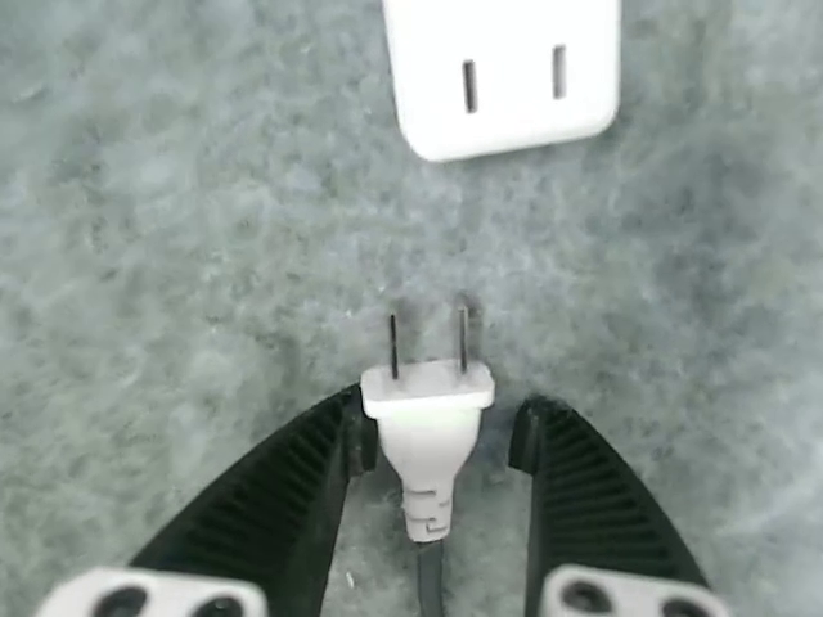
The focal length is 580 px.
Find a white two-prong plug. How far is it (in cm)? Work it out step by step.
Position in the image: (427, 405)
Edges: (380, 440), (493, 400)
Apparent span = sqrt((493 - 380)^2 + (440 - 400)^2) = 120 px
Actual span ≈ 2.2 cm
Distance from the camera = focal length * actual span / apparent span = 580 * 2.2 / 120 = 10.6 cm
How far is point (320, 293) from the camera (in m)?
0.108
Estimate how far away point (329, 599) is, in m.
0.136
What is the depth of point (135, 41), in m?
0.089
